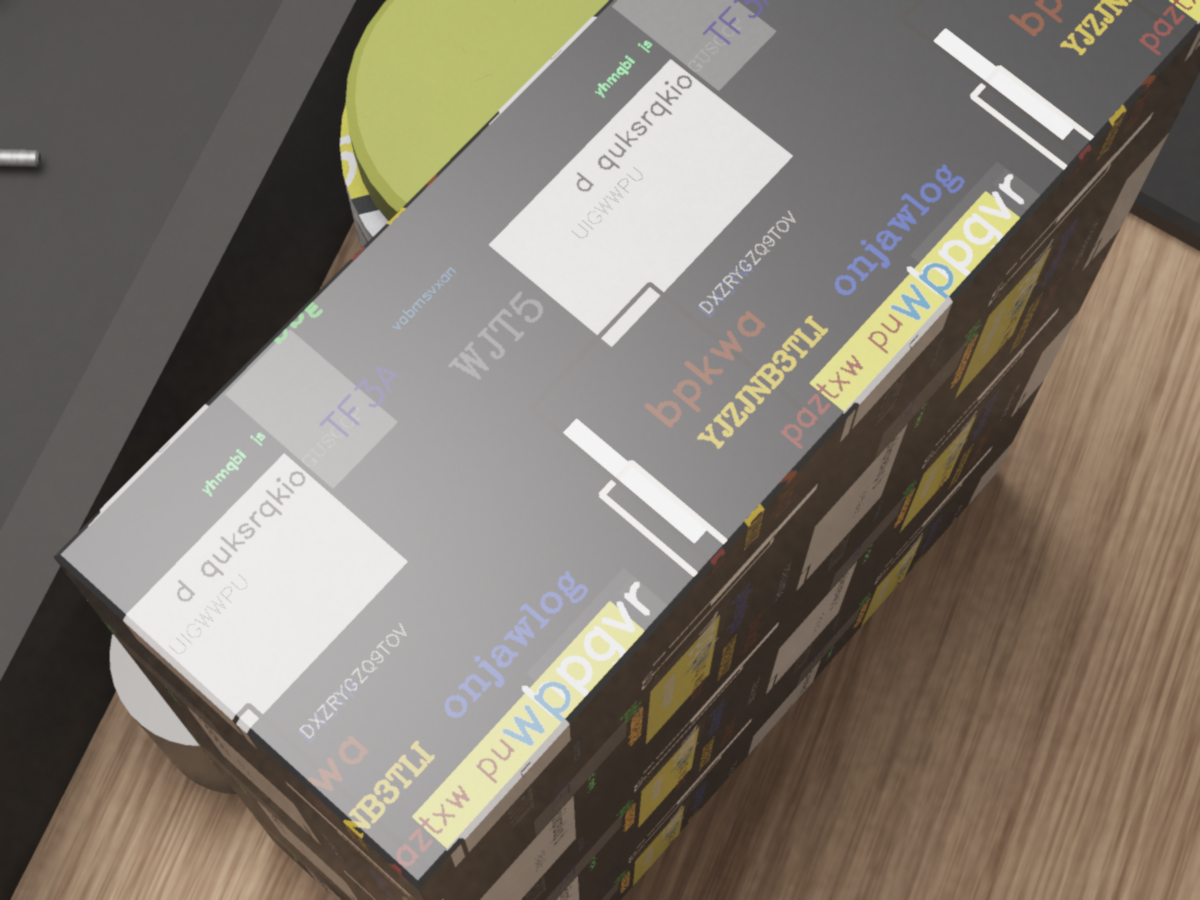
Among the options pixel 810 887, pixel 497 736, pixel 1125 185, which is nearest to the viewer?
pixel 497 736

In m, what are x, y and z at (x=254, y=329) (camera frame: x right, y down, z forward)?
(-0.074, -0.026, 0.522)

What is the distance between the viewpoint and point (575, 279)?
1.049 ft

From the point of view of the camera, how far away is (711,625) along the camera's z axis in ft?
1.126

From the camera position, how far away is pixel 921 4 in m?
0.333

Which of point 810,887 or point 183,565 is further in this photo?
point 810,887

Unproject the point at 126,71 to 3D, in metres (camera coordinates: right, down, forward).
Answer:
(-0.112, -0.090, 0.573)

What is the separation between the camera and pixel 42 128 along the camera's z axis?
22.39 inches

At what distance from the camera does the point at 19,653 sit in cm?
45.7

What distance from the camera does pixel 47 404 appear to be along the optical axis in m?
0.547

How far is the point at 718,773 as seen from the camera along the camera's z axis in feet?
1.634

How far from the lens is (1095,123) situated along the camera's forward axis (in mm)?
327

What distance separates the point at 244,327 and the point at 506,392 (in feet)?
0.689

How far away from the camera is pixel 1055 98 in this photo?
328 millimetres

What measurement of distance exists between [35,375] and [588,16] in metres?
0.163

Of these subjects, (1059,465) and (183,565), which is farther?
(1059,465)

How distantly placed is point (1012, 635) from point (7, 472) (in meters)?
0.226

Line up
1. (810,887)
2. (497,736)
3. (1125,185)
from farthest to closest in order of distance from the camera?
(810,887) → (1125,185) → (497,736)

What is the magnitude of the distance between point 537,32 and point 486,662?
0.648 ft

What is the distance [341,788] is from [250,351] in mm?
240

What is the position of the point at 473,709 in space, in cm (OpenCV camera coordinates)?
(-1.6, 3.2, 30.1)

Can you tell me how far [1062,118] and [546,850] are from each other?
132 millimetres

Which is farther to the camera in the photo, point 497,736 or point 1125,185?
point 1125,185
